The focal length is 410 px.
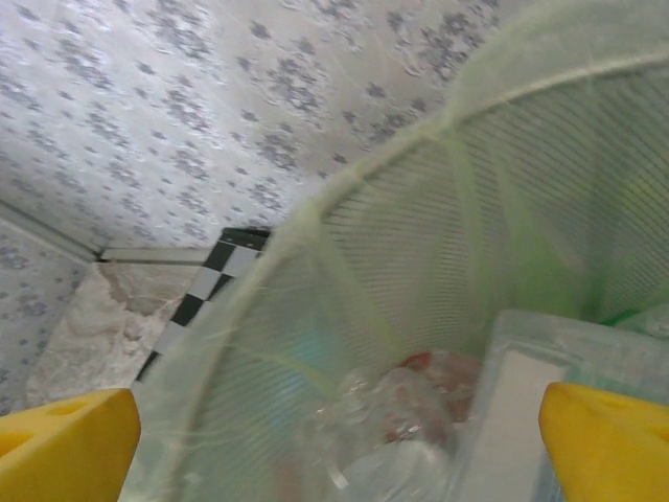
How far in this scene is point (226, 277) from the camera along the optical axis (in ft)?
1.657

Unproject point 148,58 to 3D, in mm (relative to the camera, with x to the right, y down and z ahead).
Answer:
(-144, -149, 311)

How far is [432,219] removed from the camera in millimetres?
164

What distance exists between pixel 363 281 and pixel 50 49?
0.343 meters

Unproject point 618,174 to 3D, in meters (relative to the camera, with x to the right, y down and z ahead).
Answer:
(0.111, -0.030, 0.159)

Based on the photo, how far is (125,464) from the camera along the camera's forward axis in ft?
0.294

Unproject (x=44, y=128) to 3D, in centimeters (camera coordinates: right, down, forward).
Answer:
(-31.7, -13.4, 44.0)

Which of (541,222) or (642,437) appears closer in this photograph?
(642,437)

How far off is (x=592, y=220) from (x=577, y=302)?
0.083 meters

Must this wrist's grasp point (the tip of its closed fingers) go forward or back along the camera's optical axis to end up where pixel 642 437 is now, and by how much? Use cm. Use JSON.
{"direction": "back", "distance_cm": 2.8}

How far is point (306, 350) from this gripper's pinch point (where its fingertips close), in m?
0.057

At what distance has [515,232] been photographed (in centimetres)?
18.4

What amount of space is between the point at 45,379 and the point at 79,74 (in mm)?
502

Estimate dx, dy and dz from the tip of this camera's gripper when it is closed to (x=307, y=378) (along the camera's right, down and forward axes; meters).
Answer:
(-0.011, 0.011, 0.057)

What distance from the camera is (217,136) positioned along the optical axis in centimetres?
37.8

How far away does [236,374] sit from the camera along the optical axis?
0.134 metres

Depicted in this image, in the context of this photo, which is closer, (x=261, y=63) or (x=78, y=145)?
(x=261, y=63)

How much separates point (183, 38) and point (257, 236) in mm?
268

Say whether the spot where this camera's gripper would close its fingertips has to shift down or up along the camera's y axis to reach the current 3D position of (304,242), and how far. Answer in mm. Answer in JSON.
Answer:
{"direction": "up", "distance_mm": 39}

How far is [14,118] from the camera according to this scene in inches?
17.20

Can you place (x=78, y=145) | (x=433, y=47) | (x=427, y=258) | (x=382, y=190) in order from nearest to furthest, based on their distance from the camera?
(x=382, y=190), (x=427, y=258), (x=433, y=47), (x=78, y=145)

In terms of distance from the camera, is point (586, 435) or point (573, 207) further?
point (573, 207)

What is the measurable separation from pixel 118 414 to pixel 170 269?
57.7 centimetres

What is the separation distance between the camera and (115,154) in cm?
45.3

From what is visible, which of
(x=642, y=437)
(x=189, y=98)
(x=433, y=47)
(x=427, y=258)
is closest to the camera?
(x=642, y=437)

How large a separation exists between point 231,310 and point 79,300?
2.249 feet

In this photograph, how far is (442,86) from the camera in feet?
0.881
